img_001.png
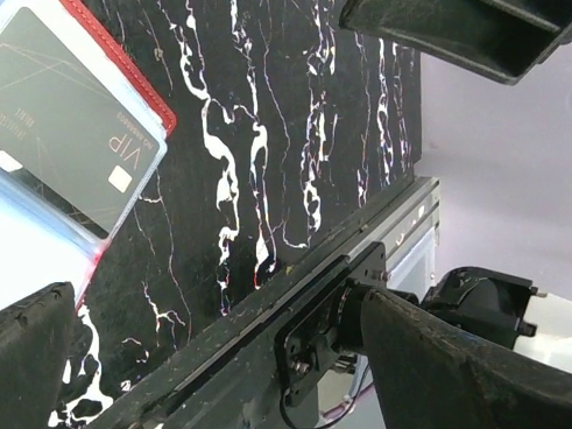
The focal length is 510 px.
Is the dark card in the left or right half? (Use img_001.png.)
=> left
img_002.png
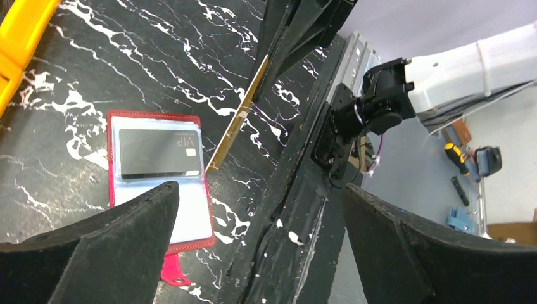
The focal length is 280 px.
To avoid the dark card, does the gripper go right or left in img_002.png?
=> right
